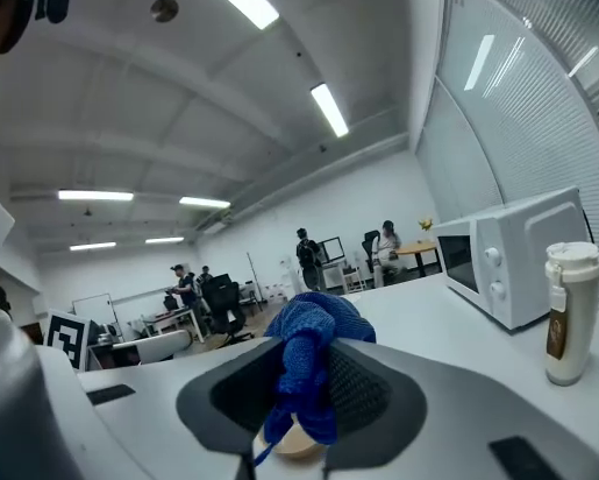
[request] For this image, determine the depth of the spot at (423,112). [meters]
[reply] Approx. 1.852 m
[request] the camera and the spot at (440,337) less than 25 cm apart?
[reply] No
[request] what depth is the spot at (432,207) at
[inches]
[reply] Approx. 118.0 in
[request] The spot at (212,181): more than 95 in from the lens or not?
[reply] Yes
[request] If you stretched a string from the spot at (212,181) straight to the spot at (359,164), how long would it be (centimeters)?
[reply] Approx. 360.5 cm
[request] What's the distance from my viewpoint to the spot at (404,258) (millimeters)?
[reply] Approx. 3261 mm
